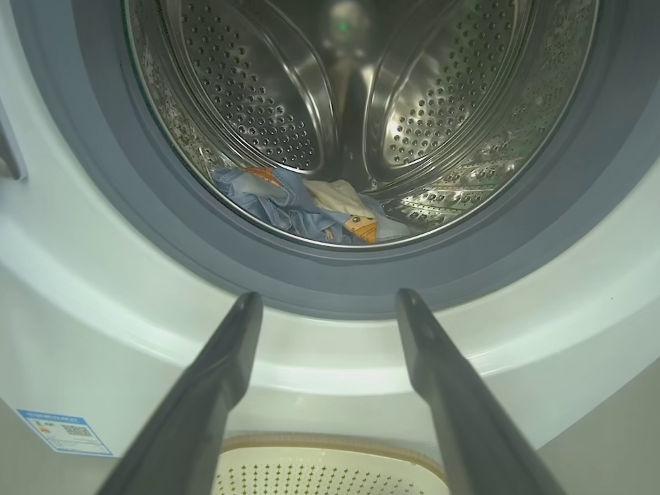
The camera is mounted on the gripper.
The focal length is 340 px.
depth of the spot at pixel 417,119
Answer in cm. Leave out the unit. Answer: 46.8
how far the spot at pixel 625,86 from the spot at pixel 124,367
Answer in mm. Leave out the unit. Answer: 374
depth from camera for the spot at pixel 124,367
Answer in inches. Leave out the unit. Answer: 10.5
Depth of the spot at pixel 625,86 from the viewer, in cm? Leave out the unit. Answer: 16.7
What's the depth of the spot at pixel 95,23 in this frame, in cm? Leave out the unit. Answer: 14.2
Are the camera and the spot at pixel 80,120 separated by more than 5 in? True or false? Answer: True
